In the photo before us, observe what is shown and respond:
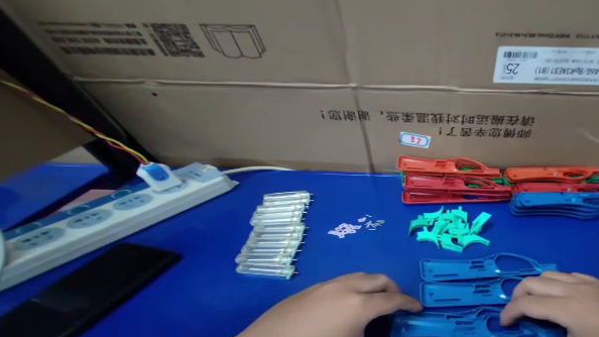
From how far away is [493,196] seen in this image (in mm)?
389

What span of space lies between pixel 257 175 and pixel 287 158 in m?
0.06

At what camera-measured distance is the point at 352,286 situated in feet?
0.80

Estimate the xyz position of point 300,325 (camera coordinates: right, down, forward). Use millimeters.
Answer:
(-5, 134, 211)

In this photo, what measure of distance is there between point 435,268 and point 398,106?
10.93 inches

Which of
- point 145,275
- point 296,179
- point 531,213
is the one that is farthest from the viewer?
point 296,179

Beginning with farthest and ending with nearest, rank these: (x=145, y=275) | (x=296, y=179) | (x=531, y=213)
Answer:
(x=296, y=179) > (x=145, y=275) > (x=531, y=213)

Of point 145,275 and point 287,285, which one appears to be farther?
point 145,275

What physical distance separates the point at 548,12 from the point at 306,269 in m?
0.43

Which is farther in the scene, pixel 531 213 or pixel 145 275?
pixel 145 275

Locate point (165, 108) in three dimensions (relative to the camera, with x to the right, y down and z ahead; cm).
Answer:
(-16.1, -9.9, 58.4)

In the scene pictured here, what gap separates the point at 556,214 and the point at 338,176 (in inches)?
13.20

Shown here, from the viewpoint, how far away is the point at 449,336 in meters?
0.22

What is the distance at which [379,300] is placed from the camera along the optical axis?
227 mm

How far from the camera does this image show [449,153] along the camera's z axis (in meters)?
0.45

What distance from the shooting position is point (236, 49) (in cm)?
46.1

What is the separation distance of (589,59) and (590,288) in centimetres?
32.5

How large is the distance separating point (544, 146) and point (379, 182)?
0.840 ft

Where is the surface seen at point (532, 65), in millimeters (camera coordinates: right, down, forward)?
(247, -161, 329)

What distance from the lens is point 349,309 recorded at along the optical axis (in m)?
0.21

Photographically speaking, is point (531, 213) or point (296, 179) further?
point (296, 179)

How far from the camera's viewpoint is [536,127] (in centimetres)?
37.4

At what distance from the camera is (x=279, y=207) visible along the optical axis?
47.7 centimetres
